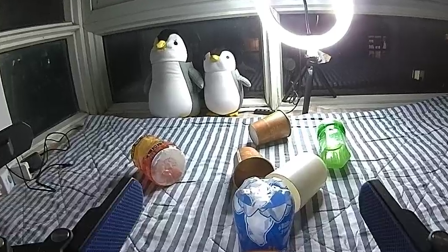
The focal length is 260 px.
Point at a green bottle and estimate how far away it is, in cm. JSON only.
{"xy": [334, 154], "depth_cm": 50.0}
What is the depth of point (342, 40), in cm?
86.4
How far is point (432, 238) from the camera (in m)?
0.063
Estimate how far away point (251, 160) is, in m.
0.447
